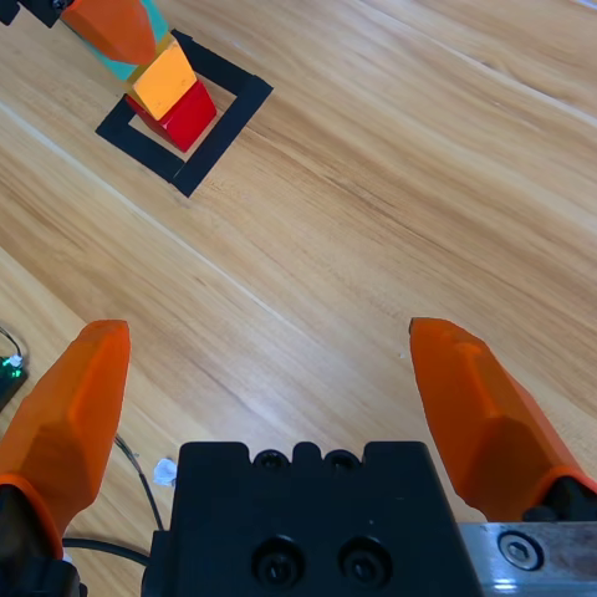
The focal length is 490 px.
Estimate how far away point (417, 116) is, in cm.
32.9
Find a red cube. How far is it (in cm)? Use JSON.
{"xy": [192, 115], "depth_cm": 34.1}
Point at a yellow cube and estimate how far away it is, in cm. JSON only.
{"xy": [158, 83], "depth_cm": 30.1}
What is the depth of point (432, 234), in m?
0.315
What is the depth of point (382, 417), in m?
0.305
